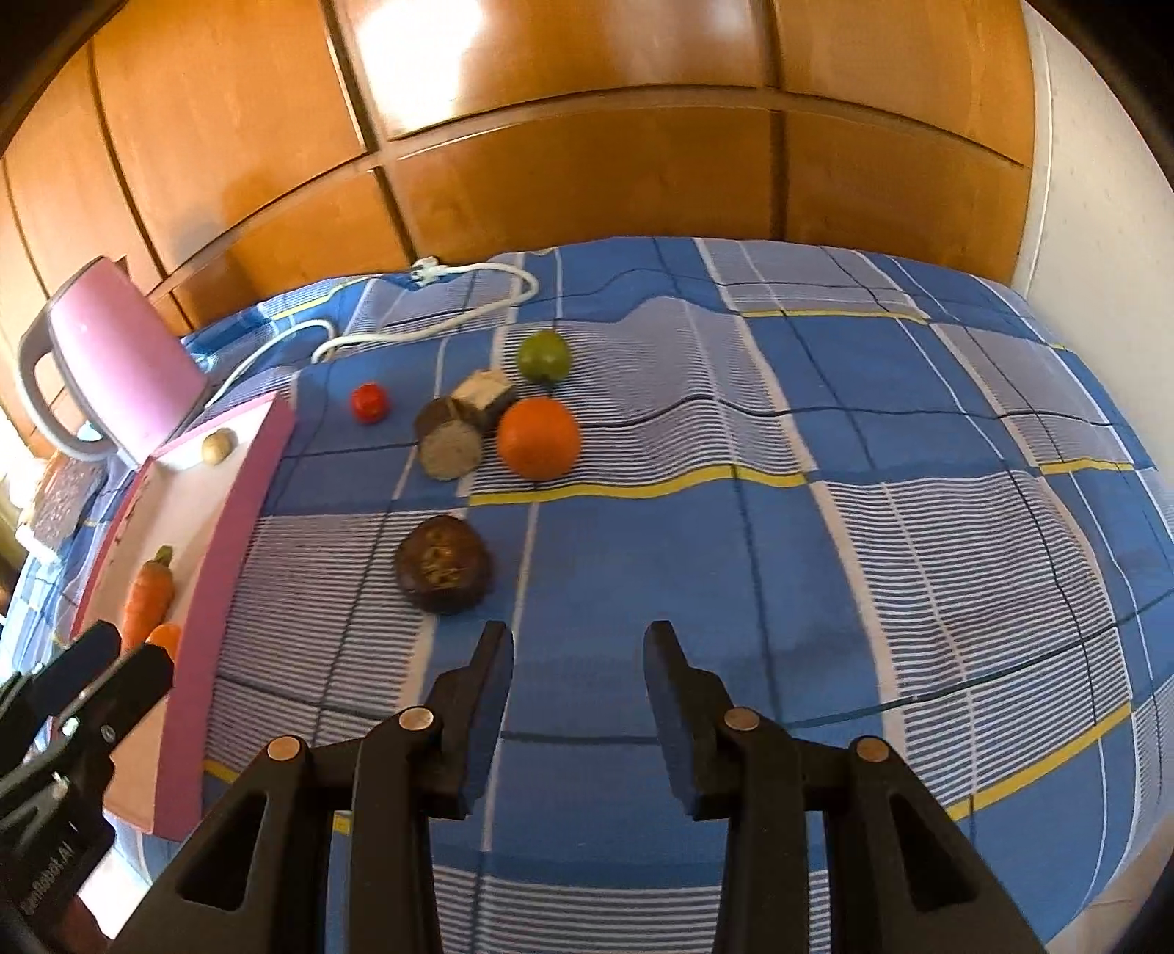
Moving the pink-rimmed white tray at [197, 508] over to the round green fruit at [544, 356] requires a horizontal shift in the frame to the right.
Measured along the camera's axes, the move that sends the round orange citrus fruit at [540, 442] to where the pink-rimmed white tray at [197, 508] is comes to 0.269 m to the left, 0.028 m down and 0.055 m forward.
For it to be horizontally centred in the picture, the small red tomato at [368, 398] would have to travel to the right.
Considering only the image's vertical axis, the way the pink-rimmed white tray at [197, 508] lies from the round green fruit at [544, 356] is down.
